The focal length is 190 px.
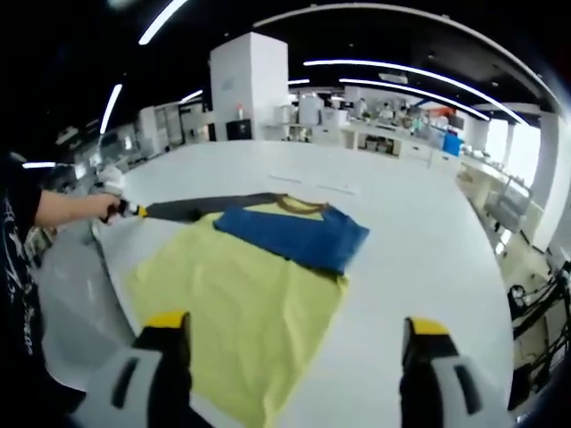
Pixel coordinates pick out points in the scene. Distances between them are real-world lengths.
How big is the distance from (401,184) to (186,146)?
1.864m

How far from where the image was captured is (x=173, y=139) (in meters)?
4.232

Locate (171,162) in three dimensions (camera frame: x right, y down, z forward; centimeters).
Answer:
(-81.3, -44.2, 100.1)

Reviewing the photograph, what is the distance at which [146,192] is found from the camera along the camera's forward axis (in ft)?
2.037

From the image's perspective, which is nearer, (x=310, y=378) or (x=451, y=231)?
(x=310, y=378)

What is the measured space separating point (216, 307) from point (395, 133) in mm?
3040

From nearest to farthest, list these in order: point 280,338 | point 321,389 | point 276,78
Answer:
1. point 321,389
2. point 280,338
3. point 276,78

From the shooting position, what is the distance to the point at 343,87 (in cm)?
478.3

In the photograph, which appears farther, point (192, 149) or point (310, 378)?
point (192, 149)

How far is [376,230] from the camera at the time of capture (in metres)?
0.375

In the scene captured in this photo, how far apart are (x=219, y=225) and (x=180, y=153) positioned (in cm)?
127.5

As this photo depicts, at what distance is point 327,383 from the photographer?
0.153 m

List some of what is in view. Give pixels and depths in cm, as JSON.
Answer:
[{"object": "yellow panel", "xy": [241, 307], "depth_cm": 24.0}]

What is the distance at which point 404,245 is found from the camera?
0.332 m

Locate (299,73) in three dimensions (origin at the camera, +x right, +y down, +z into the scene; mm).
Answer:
(177, -4991, 4483)

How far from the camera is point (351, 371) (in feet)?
0.535

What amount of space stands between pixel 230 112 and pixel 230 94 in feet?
0.930

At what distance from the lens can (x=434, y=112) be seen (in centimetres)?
381.8
